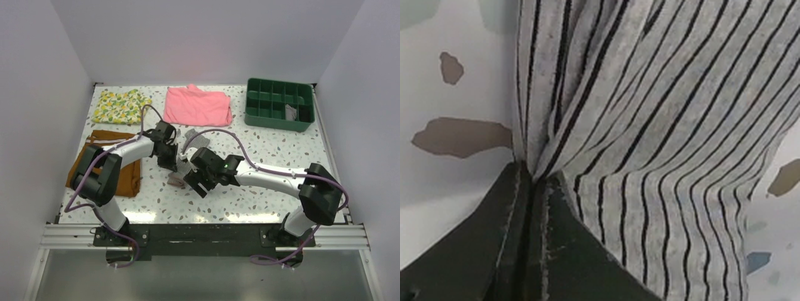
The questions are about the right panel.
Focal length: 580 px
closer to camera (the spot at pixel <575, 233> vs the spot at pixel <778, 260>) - the spot at pixel <575, 233>
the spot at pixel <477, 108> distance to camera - 13.7 centimeters
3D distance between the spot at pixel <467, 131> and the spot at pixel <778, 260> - 13.7 centimeters
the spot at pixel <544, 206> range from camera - 11.0 centimeters
